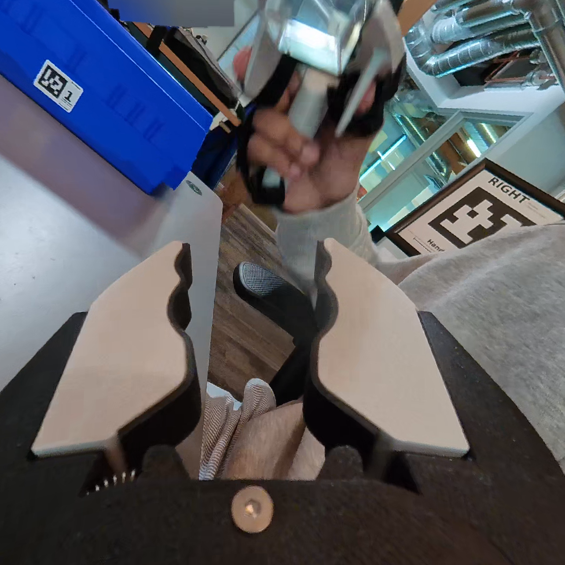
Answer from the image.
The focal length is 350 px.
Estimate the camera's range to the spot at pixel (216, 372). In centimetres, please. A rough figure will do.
156 centimetres.
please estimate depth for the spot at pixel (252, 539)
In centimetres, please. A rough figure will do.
5 centimetres.
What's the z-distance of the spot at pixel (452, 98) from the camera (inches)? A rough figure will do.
158 inches.
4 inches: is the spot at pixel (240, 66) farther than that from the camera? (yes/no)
Yes.
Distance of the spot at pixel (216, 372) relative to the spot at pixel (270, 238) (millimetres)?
2976 millimetres.
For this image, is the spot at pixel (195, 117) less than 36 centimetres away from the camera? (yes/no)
No.
